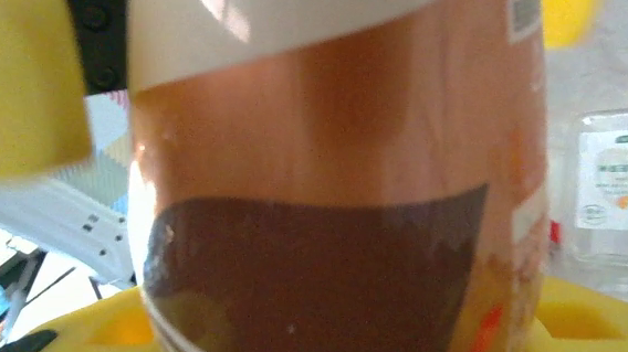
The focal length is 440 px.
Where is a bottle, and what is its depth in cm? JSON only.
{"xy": [339, 204], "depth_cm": 5.0}
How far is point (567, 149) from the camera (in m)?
0.412
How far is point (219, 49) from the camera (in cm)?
4.9
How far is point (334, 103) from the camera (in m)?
0.050
